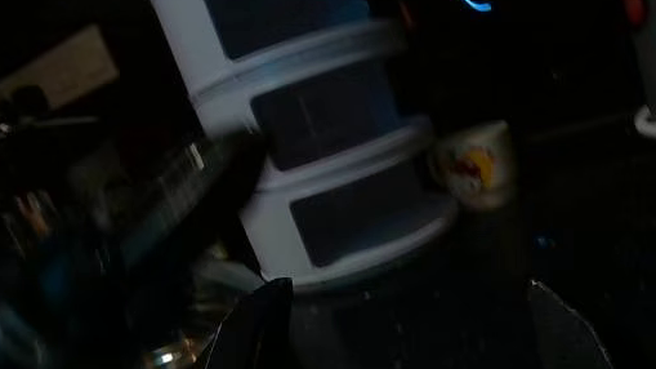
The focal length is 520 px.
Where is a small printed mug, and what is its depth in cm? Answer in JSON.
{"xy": [477, 164], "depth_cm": 55.5}
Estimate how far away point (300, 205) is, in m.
0.512
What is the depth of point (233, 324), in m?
0.085
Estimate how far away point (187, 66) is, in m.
0.494
